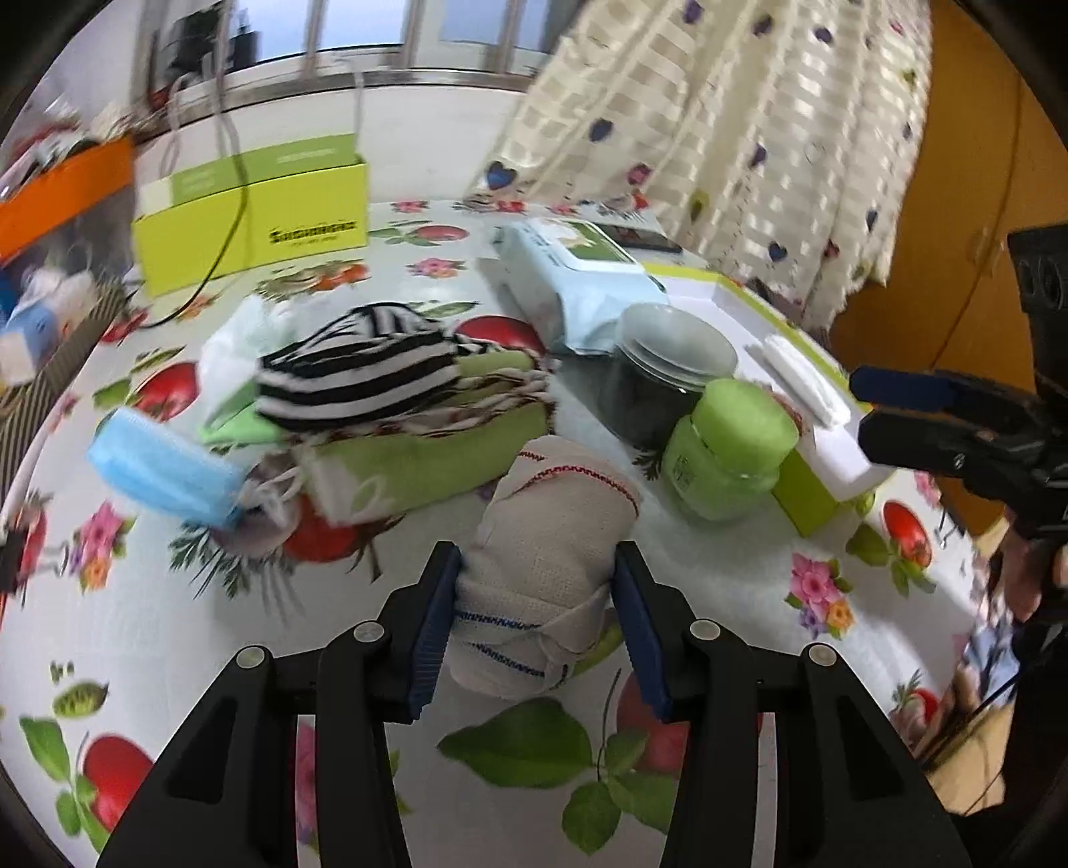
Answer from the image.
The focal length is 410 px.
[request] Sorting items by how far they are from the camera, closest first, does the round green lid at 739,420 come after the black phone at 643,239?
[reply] No.
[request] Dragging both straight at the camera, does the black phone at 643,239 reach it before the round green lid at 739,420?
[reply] No.
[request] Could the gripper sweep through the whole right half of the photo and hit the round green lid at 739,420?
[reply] Yes.
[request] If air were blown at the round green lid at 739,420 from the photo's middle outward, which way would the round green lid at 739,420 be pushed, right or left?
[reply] Right.
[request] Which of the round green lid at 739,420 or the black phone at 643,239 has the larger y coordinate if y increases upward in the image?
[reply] The black phone.
